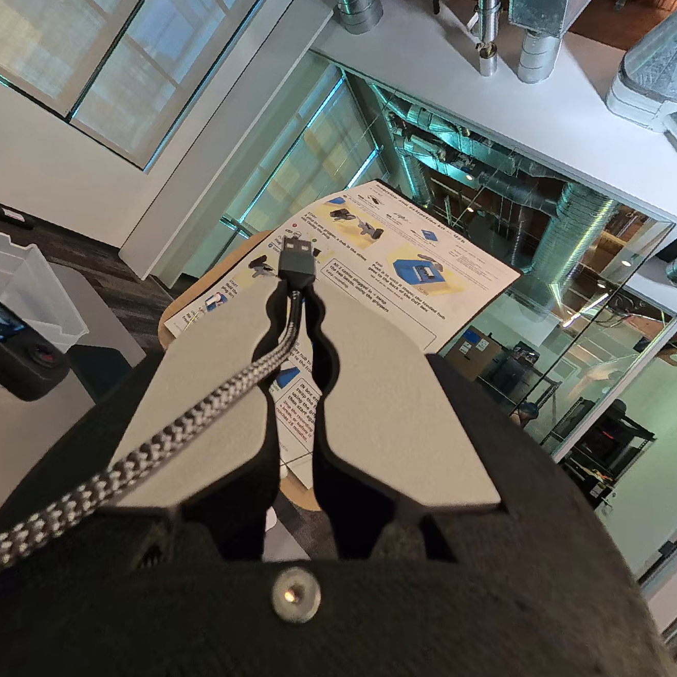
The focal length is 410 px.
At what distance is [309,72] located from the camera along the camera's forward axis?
3410 millimetres

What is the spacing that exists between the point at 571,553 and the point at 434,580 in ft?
0.073

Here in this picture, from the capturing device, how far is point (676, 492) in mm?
3765

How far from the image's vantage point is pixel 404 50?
9.770 ft

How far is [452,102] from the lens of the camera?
111.31 inches

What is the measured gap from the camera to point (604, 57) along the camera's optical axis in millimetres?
2580

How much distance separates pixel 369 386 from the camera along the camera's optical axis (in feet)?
0.290

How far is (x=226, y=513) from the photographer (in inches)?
2.77

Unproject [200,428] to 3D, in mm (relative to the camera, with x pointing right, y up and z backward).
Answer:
(-26, -16, -76)

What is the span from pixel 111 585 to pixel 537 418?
5828mm

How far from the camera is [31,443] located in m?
0.419

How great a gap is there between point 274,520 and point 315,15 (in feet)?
12.359

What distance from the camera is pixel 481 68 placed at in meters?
2.709

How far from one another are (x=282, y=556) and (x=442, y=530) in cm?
59.0

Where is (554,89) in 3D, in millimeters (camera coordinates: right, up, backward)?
(1334, 1583, -2643)

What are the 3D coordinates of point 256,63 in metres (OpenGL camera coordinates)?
(-0.707, 2.292, -3.223)
